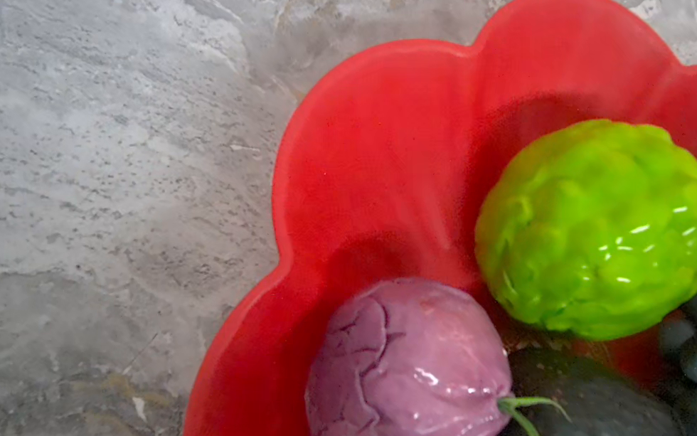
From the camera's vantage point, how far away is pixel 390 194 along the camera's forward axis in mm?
163

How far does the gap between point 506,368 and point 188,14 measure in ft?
0.54

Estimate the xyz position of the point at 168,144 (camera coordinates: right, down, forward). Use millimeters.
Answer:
(-61, -23, 183)

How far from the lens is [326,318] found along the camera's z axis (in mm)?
146

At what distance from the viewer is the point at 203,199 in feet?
0.59

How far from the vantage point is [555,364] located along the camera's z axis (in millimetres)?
137

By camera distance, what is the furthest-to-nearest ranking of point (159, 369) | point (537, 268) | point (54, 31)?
point (54, 31) → point (159, 369) → point (537, 268)

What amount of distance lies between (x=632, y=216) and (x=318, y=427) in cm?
10.3

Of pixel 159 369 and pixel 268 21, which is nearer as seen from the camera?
pixel 159 369

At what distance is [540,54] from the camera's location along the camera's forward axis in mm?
170

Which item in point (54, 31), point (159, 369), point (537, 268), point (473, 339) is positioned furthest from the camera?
point (54, 31)

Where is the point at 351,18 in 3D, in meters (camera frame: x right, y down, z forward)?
(0.003, -0.076, 0.210)

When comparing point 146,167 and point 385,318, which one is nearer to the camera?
point 385,318

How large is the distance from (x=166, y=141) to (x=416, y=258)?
0.10m

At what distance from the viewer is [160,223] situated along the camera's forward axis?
0.17 metres

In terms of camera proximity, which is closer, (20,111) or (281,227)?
(281,227)

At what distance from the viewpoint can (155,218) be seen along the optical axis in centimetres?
17.5

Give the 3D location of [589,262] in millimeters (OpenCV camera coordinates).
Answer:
(70, 12, 130)

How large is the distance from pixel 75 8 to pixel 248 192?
0.273ft

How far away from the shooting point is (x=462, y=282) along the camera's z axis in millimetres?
184

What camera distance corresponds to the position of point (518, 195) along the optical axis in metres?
0.15

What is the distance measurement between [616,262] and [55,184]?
177 millimetres
